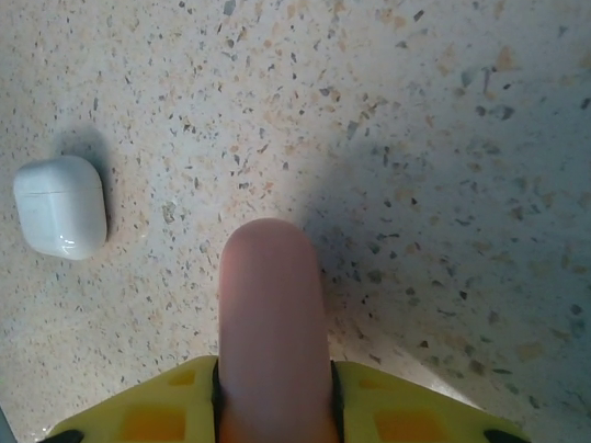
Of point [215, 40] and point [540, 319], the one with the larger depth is point [215, 40].
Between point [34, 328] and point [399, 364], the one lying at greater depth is point [34, 328].
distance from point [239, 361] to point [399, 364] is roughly 0.046 metres
